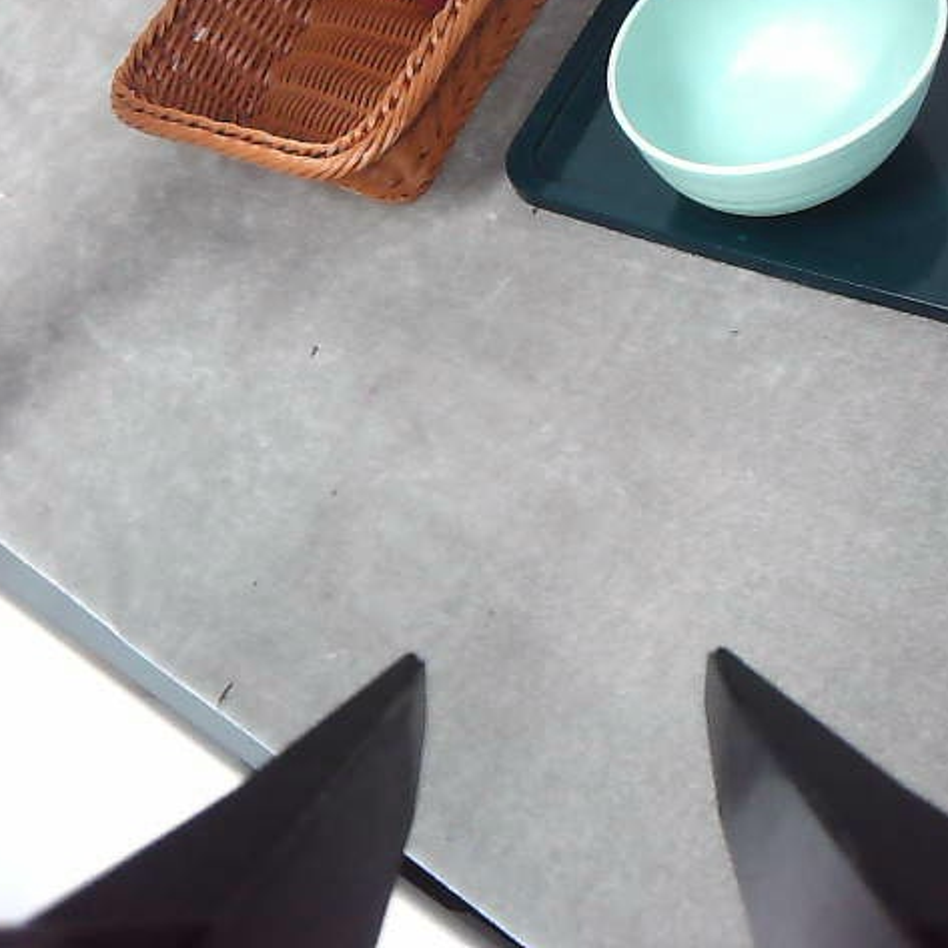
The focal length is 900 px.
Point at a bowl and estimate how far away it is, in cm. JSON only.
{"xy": [776, 89], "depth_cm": 38.3}
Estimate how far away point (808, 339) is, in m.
0.341
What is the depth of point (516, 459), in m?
0.362
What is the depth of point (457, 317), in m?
0.403
